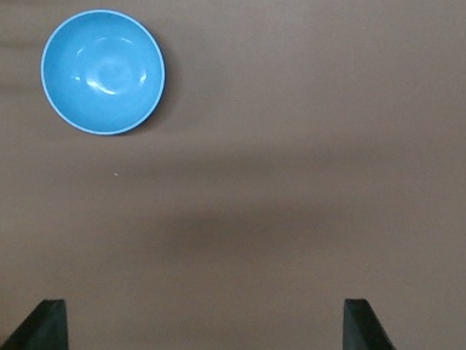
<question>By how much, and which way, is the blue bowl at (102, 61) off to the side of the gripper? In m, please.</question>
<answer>Left 0.144 meters</answer>
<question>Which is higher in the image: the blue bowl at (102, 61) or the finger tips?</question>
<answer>The blue bowl at (102, 61)</answer>
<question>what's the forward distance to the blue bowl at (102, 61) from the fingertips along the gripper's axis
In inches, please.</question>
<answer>15.1 inches</answer>
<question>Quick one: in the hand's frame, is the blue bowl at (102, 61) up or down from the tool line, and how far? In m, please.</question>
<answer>Up 0.111 meters</answer>
